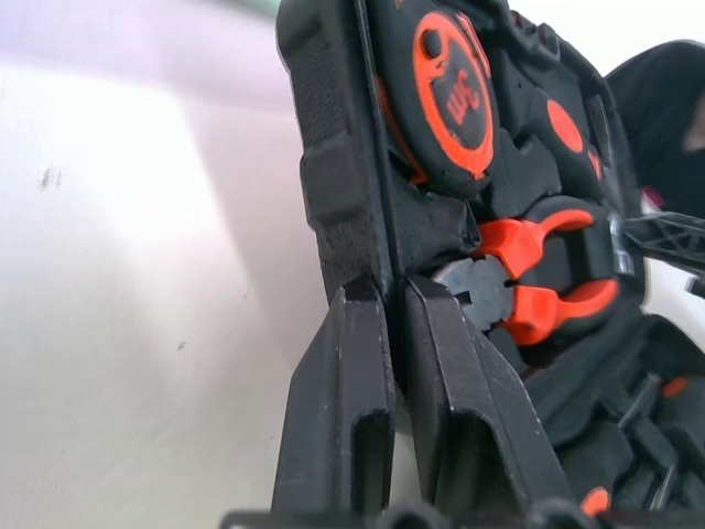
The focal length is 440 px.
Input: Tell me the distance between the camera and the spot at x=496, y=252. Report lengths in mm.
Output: roughly 133 millimeters
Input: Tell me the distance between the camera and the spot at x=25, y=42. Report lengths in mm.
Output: roughly 151 millimeters
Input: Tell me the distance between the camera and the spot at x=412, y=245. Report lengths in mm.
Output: roughly 110 millimeters
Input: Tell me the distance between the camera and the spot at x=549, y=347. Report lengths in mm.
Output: roughly 150 millimeters
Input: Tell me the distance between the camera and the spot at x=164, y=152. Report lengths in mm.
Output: roughly 156 millimeters
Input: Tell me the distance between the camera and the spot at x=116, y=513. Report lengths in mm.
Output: roughly 89 millimeters
